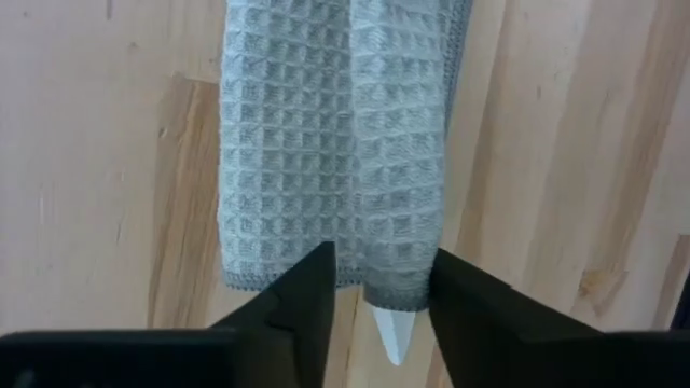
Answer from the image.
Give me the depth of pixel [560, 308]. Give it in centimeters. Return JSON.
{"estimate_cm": 20}
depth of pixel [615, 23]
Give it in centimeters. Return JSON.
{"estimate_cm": 17}
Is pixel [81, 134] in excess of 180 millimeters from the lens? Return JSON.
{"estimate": false}
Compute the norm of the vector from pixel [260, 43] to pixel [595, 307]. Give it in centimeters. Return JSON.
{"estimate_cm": 24}
